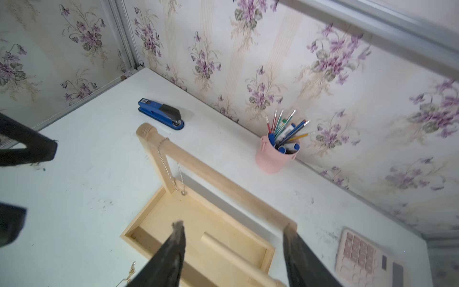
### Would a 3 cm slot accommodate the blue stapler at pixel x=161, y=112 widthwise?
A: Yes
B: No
B

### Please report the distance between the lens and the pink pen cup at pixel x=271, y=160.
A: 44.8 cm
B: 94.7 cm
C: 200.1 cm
A

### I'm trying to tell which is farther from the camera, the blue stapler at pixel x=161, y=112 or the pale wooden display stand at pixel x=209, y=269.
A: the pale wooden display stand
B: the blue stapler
B

